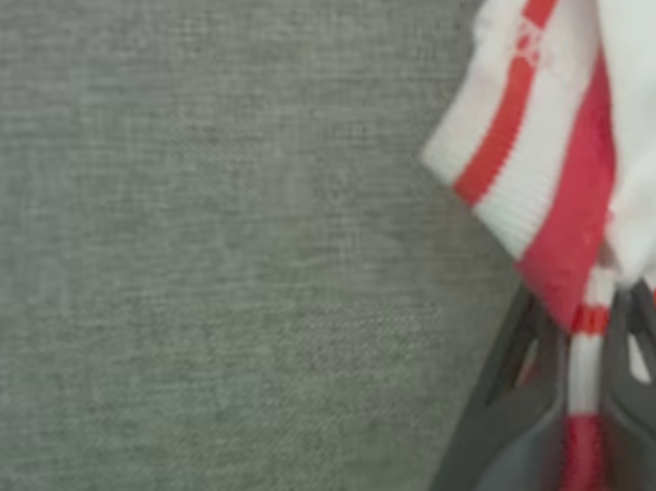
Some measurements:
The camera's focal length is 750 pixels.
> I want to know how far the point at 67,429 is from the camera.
around 0.13 m
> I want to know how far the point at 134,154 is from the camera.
around 0.13 m
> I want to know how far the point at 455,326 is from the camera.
around 0.12 m
